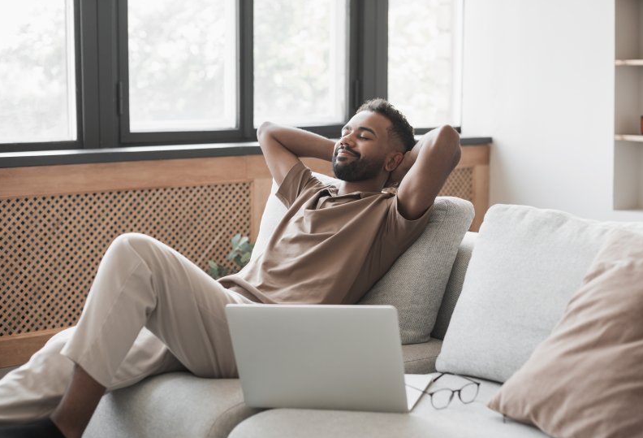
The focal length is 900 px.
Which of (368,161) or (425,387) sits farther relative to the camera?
(368,161)

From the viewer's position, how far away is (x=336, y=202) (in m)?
2.65

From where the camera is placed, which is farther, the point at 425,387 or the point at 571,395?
the point at 425,387

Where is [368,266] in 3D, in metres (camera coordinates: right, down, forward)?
(0.13, 0.13, 2.46)

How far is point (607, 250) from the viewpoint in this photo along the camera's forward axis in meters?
1.91

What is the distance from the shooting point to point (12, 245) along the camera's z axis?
344 cm

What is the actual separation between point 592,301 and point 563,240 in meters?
0.29

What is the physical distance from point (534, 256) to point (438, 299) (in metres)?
0.39

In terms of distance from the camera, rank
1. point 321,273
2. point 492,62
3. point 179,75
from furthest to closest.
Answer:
point 492,62, point 179,75, point 321,273

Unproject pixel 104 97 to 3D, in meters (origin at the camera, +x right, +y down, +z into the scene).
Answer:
(-0.93, -0.52, 3.86)

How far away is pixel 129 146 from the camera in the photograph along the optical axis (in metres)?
3.96

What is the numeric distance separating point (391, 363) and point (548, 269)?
1.55ft

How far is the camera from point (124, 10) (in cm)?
387

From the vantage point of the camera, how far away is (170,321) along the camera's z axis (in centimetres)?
212

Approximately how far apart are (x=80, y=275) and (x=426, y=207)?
175cm

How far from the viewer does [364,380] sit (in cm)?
186

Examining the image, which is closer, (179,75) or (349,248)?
(349,248)

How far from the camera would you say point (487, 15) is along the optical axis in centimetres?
494

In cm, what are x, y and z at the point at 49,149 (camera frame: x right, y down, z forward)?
(-114, -29, 378)

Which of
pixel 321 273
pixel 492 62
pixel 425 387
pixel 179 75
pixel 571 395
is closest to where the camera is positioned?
pixel 571 395

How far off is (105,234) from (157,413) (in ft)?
5.55

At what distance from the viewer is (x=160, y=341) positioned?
2.28 m

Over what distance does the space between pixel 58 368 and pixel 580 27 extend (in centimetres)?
328
